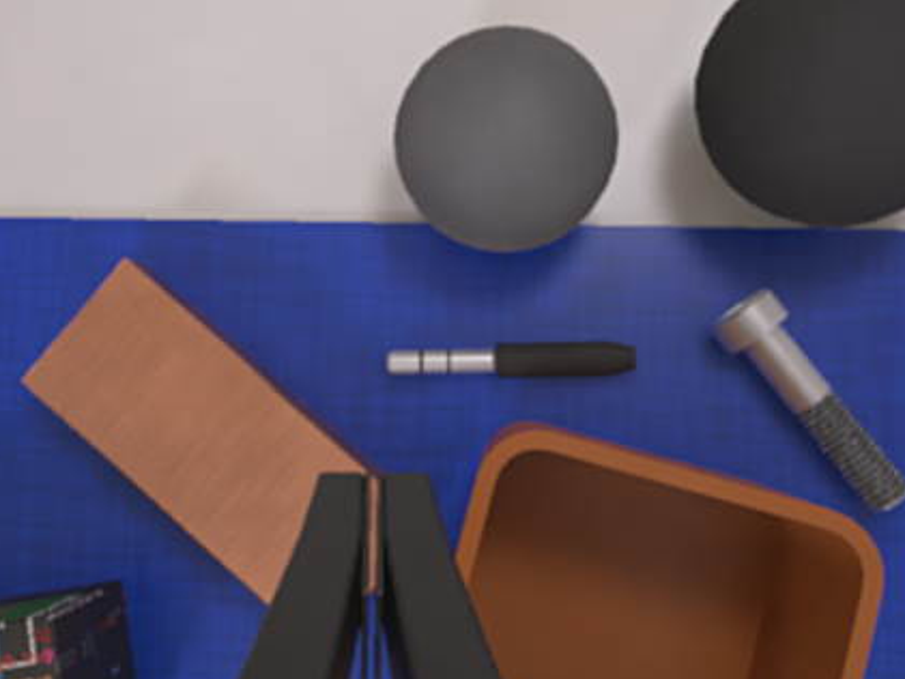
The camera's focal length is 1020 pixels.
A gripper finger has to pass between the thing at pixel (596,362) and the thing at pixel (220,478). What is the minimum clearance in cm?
2.2
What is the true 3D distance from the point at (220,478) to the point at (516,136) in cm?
11.8
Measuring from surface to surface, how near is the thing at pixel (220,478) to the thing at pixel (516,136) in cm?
6.0
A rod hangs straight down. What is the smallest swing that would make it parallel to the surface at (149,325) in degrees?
90
